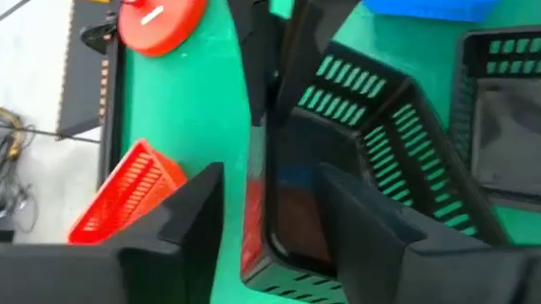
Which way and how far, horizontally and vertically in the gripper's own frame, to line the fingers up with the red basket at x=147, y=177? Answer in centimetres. 11.9 centimetres to the left and 13.2 centimetres down
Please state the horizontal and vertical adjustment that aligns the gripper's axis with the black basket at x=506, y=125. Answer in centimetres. 17.9 centimetres to the right and 2.5 centimetres down
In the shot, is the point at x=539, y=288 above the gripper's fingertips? no
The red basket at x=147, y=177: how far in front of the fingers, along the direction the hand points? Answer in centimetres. 23.9 centimetres
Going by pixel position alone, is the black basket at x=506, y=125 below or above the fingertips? above
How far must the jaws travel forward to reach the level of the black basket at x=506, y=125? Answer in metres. 0.122 metres
